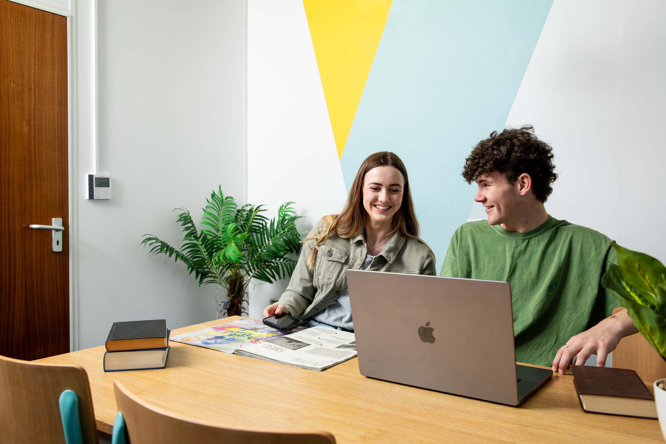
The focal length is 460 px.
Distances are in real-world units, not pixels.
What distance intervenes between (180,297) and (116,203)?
0.84 m

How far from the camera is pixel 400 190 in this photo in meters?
2.12

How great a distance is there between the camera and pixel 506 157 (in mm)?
1655

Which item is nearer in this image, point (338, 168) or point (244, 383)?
point (244, 383)

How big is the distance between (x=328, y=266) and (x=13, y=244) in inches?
70.8

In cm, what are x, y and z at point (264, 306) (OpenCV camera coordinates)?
(-54, 67, 362)

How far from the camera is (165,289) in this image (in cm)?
327

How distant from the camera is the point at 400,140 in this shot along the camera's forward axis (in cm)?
294

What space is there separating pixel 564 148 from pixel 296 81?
194cm

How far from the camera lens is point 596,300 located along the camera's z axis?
1547 mm

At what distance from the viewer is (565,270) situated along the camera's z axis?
1.58m

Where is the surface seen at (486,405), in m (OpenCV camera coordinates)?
(0.32, 0.39, 0.96)

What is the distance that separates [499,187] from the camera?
1.66 m

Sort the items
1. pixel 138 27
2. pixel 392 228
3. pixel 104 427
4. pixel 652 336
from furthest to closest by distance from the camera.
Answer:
pixel 138 27, pixel 392 228, pixel 104 427, pixel 652 336

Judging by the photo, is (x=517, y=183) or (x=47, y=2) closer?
(x=517, y=183)

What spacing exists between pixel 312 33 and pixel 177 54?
0.98 metres

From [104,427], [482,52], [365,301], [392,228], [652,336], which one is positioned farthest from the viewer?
[482,52]

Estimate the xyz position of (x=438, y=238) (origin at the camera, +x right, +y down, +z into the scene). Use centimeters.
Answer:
(65, 10, 282)

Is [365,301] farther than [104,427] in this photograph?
Yes

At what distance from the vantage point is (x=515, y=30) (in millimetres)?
2490

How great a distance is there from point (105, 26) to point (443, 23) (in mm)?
2084

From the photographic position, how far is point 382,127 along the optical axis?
3012 millimetres

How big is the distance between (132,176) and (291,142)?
3.76 feet
